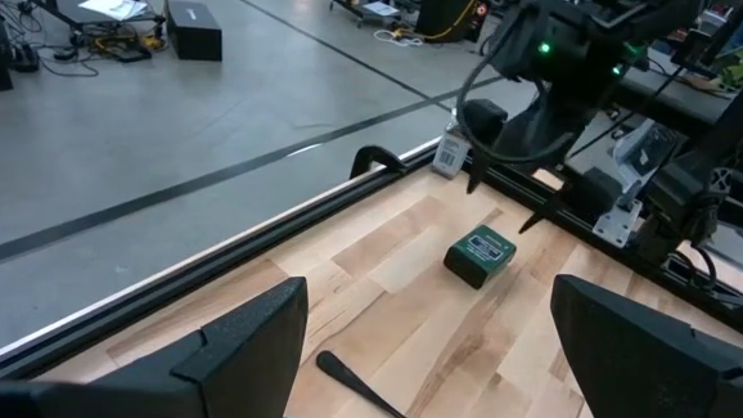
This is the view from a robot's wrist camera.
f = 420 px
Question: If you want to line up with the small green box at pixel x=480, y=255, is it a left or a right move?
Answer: My answer: right.

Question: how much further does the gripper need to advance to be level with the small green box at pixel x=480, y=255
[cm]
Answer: That'd be 37.2 cm.

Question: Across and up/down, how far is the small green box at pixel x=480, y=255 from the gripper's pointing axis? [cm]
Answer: It's 9.6 cm to the right and 16.0 cm down in the gripper's frame.

